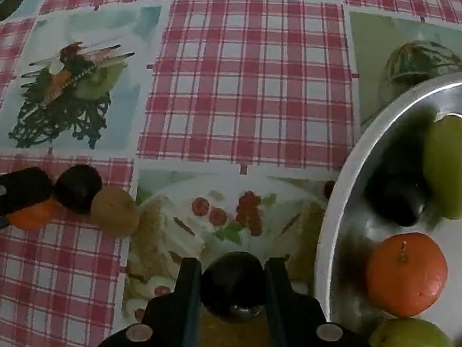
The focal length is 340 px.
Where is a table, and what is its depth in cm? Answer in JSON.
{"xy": [247, 64], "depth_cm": 20.1}
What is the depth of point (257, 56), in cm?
20.3
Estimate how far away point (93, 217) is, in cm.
16.4
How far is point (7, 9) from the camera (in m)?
0.246
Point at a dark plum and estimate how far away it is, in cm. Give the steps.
Position in the image: (233, 288)
Edge pixels: (233, 252), (233, 319)
Span in pixels = 319 − 252 = 67 px
Real span ≈ 2.4 cm
Distance from the camera = focal length × real span / span in pixels = 340 × 2.4 / 67 = 12.2 cm
